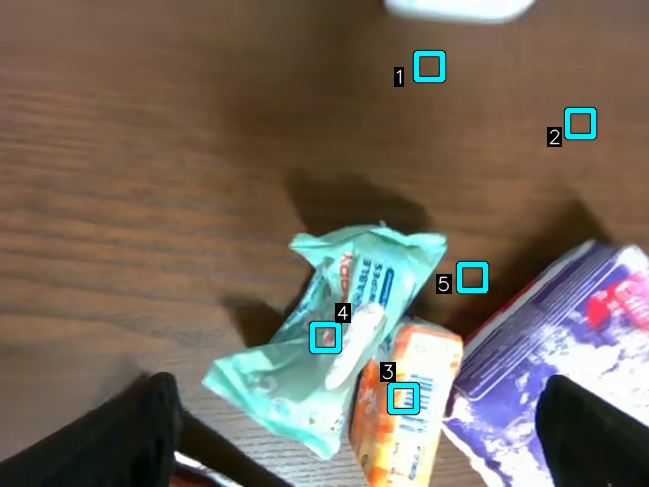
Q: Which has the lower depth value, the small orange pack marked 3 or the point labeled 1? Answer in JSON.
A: {"estimate": "small orange pack marked 3"}
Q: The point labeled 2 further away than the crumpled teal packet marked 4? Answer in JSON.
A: {"estimate": true}
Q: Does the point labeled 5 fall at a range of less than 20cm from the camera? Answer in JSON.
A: {"estimate": false}
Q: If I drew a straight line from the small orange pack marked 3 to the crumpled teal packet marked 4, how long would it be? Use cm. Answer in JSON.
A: {"estimate_cm": 4.2}
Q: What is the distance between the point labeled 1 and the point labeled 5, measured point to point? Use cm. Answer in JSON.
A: {"estimate_cm": 12.0}
